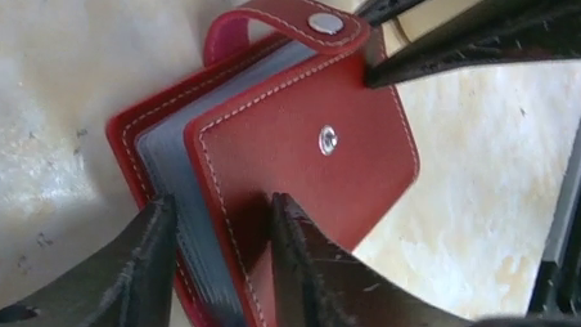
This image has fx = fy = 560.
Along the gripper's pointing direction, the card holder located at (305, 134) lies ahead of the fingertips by 2.3 cm.
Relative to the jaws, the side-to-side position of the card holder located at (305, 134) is 2.5 cm to the right.
